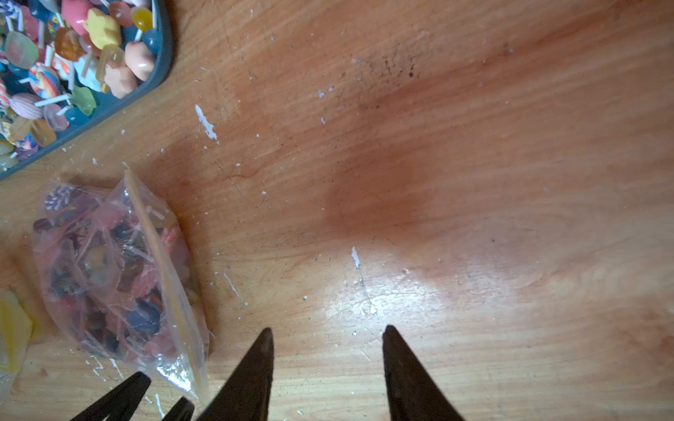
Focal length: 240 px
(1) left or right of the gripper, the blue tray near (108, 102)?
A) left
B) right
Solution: A
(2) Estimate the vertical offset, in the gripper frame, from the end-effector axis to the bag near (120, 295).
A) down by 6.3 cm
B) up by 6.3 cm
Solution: A
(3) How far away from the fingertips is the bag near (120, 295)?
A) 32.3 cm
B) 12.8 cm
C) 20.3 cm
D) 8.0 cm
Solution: C
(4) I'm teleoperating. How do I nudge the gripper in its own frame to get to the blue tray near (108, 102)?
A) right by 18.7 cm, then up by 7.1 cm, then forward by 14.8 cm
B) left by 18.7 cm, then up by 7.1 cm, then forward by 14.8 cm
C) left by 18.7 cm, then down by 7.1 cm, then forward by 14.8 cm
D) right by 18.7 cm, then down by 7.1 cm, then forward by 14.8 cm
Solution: B
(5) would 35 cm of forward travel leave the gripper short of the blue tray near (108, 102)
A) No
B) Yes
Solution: A
